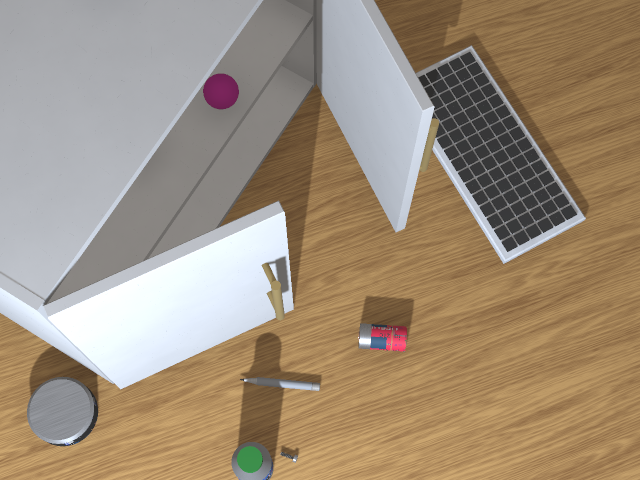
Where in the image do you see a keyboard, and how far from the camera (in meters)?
(495, 158), 1.455 meters

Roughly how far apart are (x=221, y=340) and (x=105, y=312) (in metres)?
0.332

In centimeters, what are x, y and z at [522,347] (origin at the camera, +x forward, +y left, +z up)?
(138.7, -26.8, -14.2)

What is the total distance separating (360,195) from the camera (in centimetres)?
145.3

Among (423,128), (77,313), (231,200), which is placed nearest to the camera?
(77,313)

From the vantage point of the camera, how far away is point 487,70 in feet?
4.914

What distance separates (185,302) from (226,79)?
10.86 inches

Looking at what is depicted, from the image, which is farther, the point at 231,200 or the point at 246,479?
the point at 231,200

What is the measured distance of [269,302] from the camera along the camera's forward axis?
4.305 ft

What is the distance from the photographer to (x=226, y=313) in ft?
4.159

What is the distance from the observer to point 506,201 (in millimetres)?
1436

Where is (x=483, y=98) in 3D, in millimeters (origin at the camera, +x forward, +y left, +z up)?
(1481, -231, 200)

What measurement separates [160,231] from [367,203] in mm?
340

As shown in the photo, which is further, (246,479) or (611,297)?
(611,297)

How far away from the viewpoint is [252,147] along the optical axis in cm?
146.3

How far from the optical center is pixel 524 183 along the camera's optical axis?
1.441m

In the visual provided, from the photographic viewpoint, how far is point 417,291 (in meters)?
1.411

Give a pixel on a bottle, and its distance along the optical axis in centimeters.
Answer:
[252,462], 123.9 centimeters

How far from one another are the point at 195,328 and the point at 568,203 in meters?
0.540
